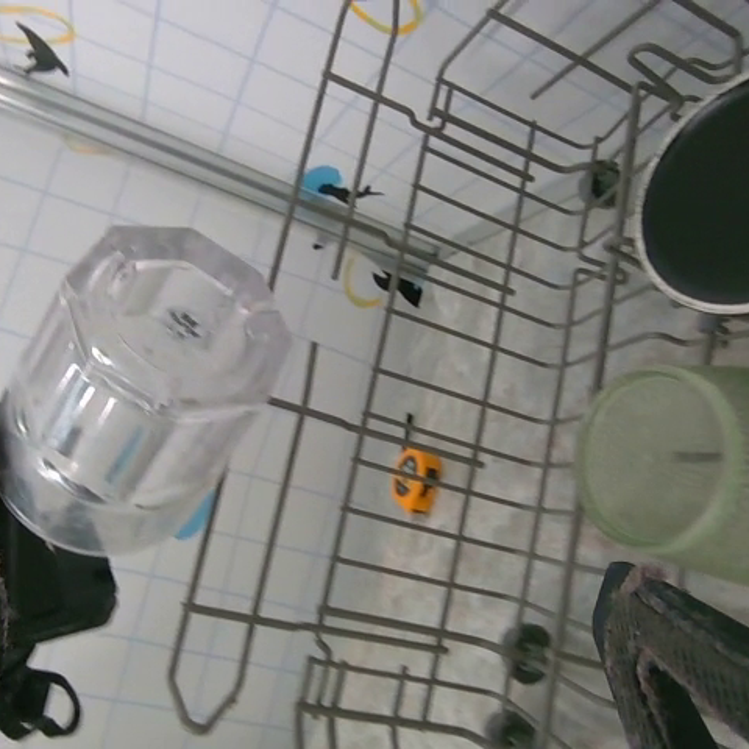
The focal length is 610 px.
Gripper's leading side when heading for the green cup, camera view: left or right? Right
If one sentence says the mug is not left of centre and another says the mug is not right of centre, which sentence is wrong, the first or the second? The second
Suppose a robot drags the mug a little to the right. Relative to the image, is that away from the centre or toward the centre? Away from the centre
